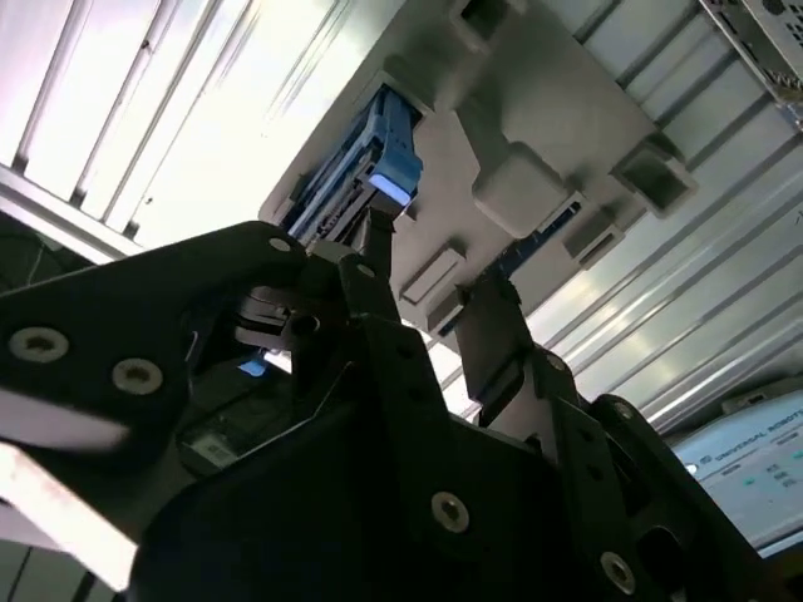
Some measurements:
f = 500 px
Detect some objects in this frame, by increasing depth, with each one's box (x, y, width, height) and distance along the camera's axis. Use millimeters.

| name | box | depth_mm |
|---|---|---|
| blue plastic part | [281, 87, 142, 158] | 188 |
| blue plastic part | [438, 202, 143, 135] | 347 |

